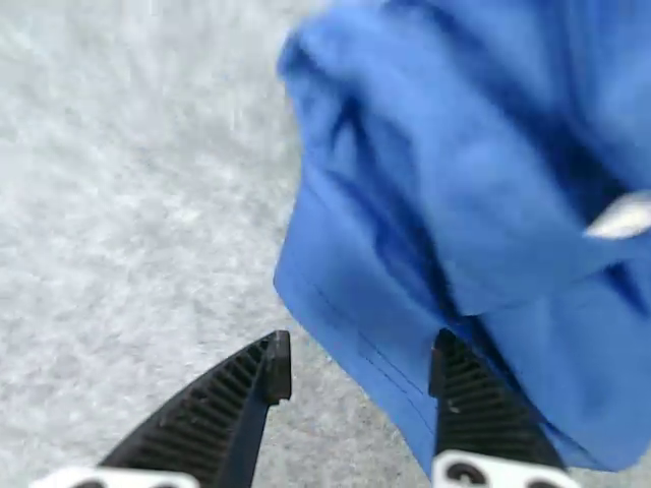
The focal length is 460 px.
1. What is the depth value of the surface at column 475, row 298?
1. 1.9 cm
2. 6.1 cm
3. 11.1 cm
4. 3.4 cm
3.
2. is the surface at column 556, row 376 further away than 30 cm from cam
1. No
2. Yes
1.
3. Does the surface at column 144, row 249 sit beyond the 6 cm mark from the camera?
1. No
2. Yes
2.
4. camera to the surface at column 543, row 386 distance pls
1. 3.3 cm
2. 7.7 cm
3. 11.8 cm
4. 5.1 cm
3.
5. Tell me the distance from the camera to the surface at column 52, row 96.
1. 12.7 cm
2. 48.9 cm
3. 96.0 cm
4. 24.9 cm
1.
6. Check: the surface at column 47, row 22 nearer than 5 cm to camera?
1. No
2. Yes
1.
7. What's the range from the camera to the surface at column 178, row 128?
1. 5.9 cm
2. 28.5 cm
3. 13.0 cm
3.
